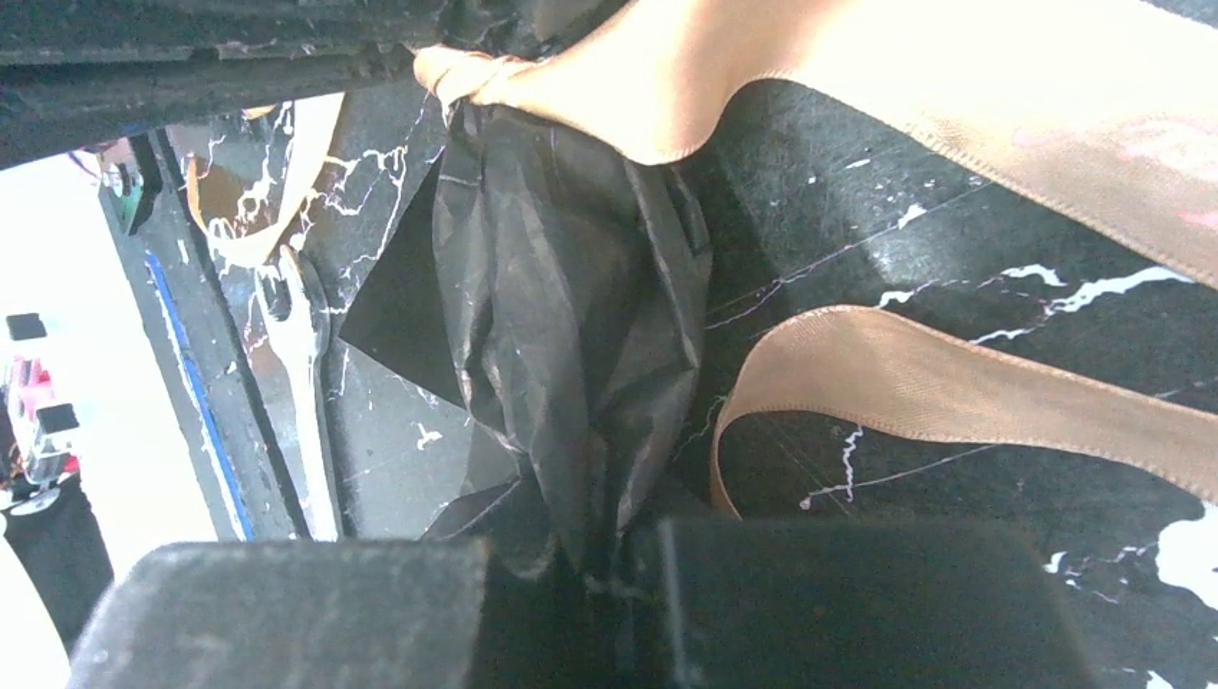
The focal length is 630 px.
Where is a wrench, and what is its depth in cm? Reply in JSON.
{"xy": [289, 293], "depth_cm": 25.3}
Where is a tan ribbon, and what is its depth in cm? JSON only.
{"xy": [1054, 92], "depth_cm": 8.6}
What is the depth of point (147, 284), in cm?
39.1
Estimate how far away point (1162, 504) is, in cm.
8.9
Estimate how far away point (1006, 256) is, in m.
0.10
